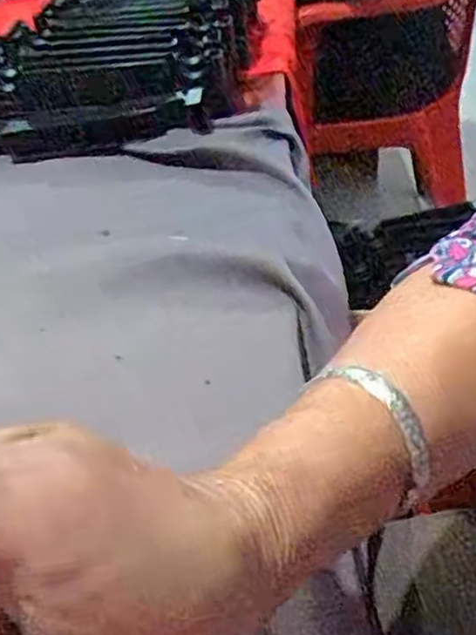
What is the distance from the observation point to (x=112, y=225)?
1.534 ft

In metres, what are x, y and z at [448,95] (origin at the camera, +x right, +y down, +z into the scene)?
(0.338, -0.356, 1.116)

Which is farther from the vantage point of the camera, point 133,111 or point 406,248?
point 406,248

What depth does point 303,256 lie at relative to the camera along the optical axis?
0.435 m

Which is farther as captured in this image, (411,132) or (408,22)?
(411,132)

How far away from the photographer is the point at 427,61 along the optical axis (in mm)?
1036

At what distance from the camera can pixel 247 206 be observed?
1.553ft

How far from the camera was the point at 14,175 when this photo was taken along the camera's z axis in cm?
53.5

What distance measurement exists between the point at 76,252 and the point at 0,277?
48 millimetres

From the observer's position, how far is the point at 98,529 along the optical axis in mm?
124

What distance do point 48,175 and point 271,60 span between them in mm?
276

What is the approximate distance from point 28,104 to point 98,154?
0.067m

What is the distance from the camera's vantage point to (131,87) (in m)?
0.544

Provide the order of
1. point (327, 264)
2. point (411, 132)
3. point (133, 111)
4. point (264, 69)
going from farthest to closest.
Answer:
1. point (411, 132)
2. point (264, 69)
3. point (133, 111)
4. point (327, 264)

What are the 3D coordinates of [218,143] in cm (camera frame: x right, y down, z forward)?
(-1.4, -12.8, 52.4)

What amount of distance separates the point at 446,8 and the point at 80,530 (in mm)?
1018

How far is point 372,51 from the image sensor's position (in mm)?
979

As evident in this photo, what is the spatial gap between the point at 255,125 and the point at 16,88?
19.0 centimetres

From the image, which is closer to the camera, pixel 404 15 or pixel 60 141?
pixel 60 141

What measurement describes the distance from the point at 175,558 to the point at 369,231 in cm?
80.1

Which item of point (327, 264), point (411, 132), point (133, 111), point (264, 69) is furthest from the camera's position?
point (411, 132)

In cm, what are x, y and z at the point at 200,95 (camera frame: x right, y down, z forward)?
(-2.8, -17.3, 55.6)

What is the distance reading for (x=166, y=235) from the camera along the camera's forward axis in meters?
0.428
